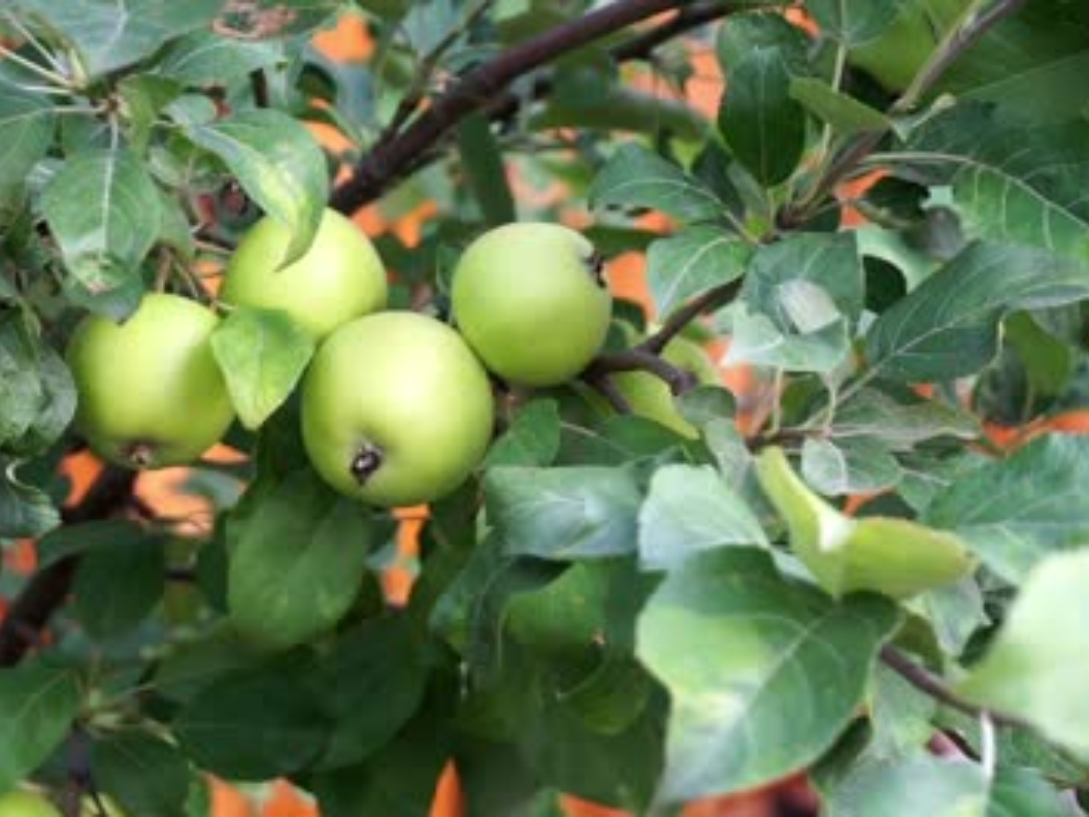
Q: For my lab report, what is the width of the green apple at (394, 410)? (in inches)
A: 2.4 in.
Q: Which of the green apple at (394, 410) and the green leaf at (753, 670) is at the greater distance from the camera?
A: The green apple.
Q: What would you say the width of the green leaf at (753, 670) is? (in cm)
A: 5.9 cm.
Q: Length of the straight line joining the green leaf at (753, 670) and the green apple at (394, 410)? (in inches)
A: 8.4 in.
